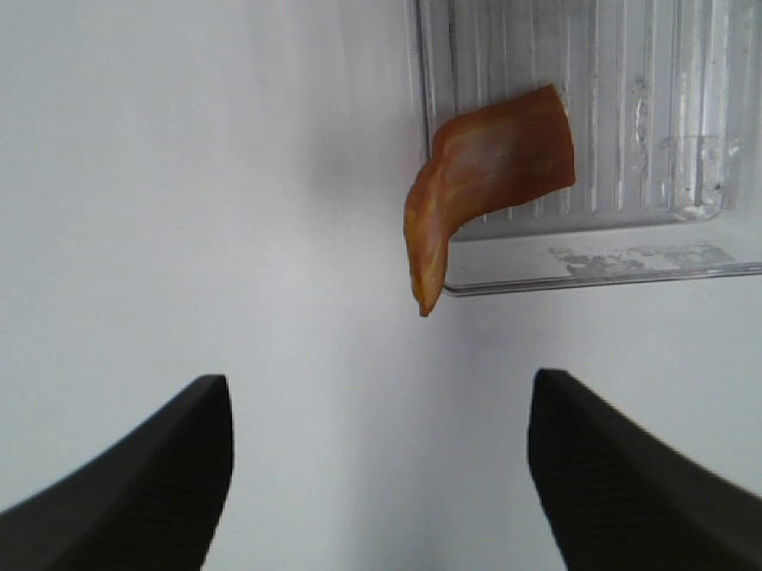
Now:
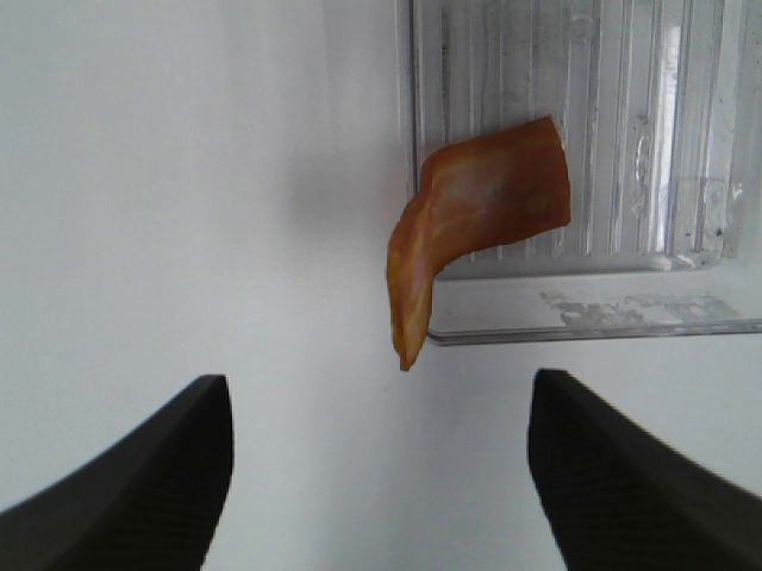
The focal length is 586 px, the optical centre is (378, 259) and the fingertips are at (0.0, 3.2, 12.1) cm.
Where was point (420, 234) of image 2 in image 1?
[433, 197]
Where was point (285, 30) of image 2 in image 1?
[303, 14]
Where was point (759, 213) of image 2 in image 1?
[756, 166]
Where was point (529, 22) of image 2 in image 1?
out of view
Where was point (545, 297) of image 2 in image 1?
[553, 252]
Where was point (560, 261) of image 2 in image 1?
[567, 219]
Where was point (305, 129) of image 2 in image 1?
[324, 106]
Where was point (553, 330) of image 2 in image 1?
[559, 279]
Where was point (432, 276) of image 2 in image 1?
[447, 236]
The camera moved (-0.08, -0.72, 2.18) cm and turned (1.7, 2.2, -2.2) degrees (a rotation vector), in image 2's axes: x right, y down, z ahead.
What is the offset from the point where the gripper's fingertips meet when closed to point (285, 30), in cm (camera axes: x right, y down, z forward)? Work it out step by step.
In image 1: (303, 14)
Lens distortion: small
With the camera's turn undone = (303, 14) rotated by (-1.7, -2.2, 2.2) degrees = (290, 30)
Shift in x = 290 − 285 = 5 px, too small to triangulate
Depth by eye ≈ 21.5 cm
Right of the camera = (x − centre x) × depth ÷ focal length = (285 − 378) × 21.5 ÷ 586 = -3.4 cm
Down from the camera = (y − centre y) × depth ÷ focal length = (30 − 259) × 21.5 ÷ 586 = -8.4 cm
Offset = (right, down, depth) − fingertips = (-3.4, -8.4, 21.5) − (0.0, 3.2, 12.1) = (-3.4, -11.6, 9.4) cm
Between the fingers? no
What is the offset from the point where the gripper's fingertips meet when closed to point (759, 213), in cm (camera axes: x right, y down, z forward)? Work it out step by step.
In image 1: (756, 166)
Lens distortion: small
With the camera's turn undone = (756, 166) rotated by (-1.7, -2.2, 2.2) degrees = (726, 199)
Shift in x = 726 − 759 = -33 px
Pixels from centre = 726 − 378 = 348 px
Depth = (focal length × move right − pixels from centre × move ahead) ÷ shift = (586 × (-0.08) − 348 × 2.18) ÷ (-33) = (-46.88 − 758.64) ÷ (-33) = -805.52 ÷ (-33) = 24.4 cm
Right of the camera ≈ 15.6 cm
Down from the camera ≈ -1.9 cm
Offset = (right, down, depth) − fingertips = (15.6, -1.9, 24.4) − (0.0, 3.2, 12.1) = (15.6, -5.1, 12.3) cm
Between the fingers? no
